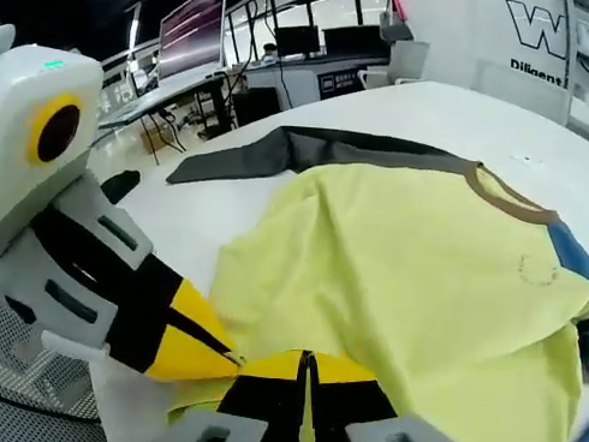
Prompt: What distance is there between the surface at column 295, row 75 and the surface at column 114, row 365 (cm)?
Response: approx. 226.2 centimetres

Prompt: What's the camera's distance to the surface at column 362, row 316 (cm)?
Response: approx. 14.1 centimetres

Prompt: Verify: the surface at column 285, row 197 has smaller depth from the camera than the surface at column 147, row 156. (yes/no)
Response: yes

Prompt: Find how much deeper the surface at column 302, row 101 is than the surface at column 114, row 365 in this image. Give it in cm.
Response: approx. 191.6 centimetres

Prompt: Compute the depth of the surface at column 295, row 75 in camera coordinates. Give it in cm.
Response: approx. 192.7 centimetres

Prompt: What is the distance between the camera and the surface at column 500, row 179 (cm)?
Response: approx. 22.7 centimetres

